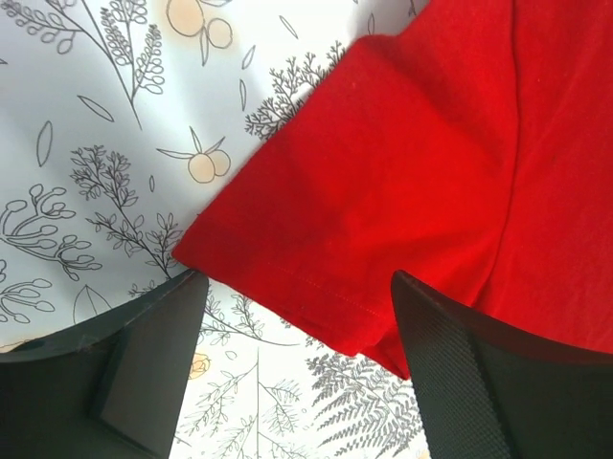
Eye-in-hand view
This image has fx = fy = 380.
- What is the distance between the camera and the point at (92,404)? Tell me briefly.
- The camera is 70 millimetres from the point at (92,404).
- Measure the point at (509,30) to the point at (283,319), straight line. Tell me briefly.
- About 157 millimetres, straight-line.
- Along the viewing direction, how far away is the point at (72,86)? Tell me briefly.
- It's roughly 107 millimetres from the lens.
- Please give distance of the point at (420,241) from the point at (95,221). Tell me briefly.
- That's roughly 146 millimetres.
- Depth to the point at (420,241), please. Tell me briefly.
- Roughly 190 millimetres.
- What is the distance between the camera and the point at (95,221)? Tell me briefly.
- Maybe 126 millimetres.
